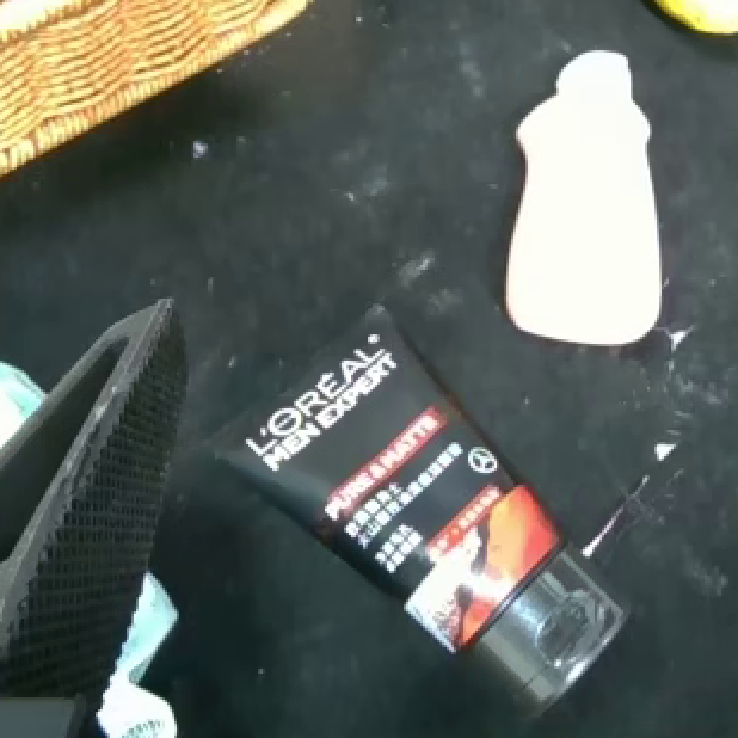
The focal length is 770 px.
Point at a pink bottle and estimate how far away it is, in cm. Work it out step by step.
Location: (591, 201)
Opposite edges: (521, 198), (655, 198)
Size in pixels = 655 - 521 = 134 px
Physical size ≈ 5.0 cm
Depth = focal length * physical size / size in pixels = 770 * 5.0 / 134 = 28.7 cm
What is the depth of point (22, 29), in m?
0.208
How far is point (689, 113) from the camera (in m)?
0.332
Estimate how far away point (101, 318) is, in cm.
25.2
